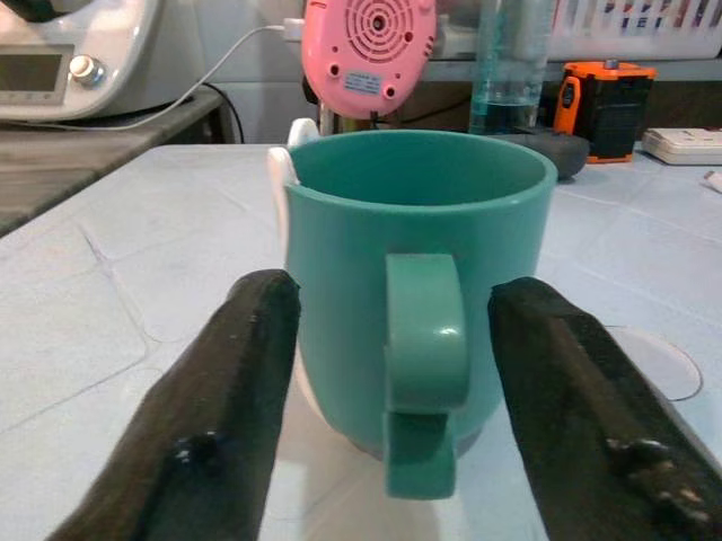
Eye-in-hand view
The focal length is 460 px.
[request] Could you estimate how far the point at (163, 51) is from the camera? No need to be exact.
[reply] 0.62 m
[request] How far is the point at (325, 494) from the point at (500, 342)? No need to be exact.
[reply] 0.08 m
[request] Checking: how far is the point at (555, 330) from my camera right now? No need to be exact.
[reply] 0.07 m
[request] Length of the straight line joining the point at (591, 221) and the point at (163, 51)? No need to be exact.
[reply] 0.59 m
[request] Estimate how far from the lens the point at (211, 327) is. No need to be exact.
[reply] 0.08 m
